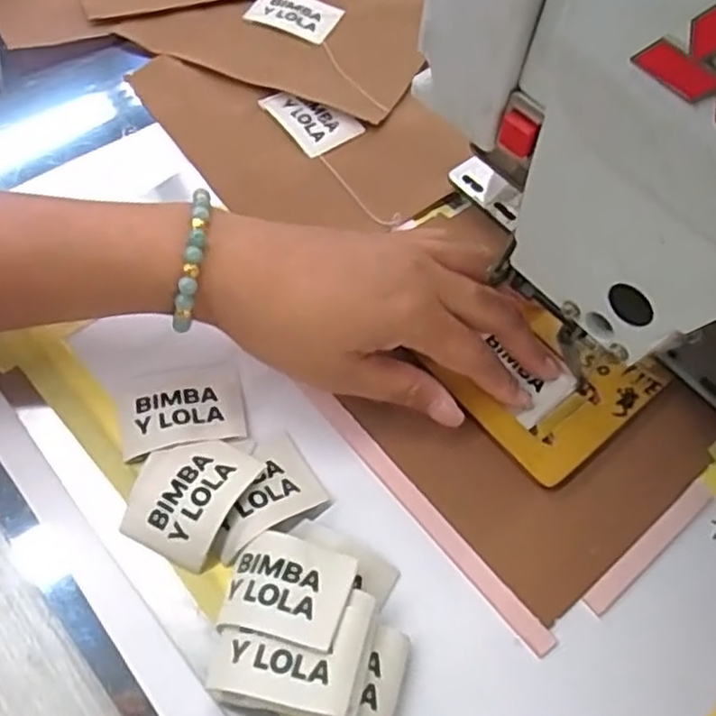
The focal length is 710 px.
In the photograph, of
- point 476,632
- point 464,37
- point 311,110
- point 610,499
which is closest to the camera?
point 464,37

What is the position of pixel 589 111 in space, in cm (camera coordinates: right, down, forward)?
(7.0, -7.4, 21.5)

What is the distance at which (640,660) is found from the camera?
29.4 centimetres

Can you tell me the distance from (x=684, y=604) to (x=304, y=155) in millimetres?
307

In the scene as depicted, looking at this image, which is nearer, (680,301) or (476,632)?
(680,301)

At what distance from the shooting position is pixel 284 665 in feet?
0.863

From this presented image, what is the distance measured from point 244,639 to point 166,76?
0.345 meters

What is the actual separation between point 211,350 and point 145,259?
0.078 metres

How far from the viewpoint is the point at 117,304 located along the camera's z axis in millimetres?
300

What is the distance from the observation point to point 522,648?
29.6 centimetres

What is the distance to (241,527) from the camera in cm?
30.2

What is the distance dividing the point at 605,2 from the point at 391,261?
5.62 inches

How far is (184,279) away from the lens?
11.23 inches

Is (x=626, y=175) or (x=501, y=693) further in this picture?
(x=501, y=693)

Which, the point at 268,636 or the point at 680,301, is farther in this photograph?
the point at 268,636

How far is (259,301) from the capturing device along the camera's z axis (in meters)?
0.290

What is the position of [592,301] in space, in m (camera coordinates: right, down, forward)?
(0.088, -0.021, 0.267)

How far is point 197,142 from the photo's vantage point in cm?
42.2

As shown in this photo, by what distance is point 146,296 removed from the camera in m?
0.296

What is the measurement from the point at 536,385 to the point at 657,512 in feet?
0.264

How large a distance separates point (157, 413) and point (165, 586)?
0.078 metres

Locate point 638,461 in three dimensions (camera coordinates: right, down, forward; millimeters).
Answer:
(133, 49, 338)

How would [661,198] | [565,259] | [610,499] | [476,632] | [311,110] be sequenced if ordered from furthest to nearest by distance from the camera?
[311,110]
[610,499]
[476,632]
[565,259]
[661,198]
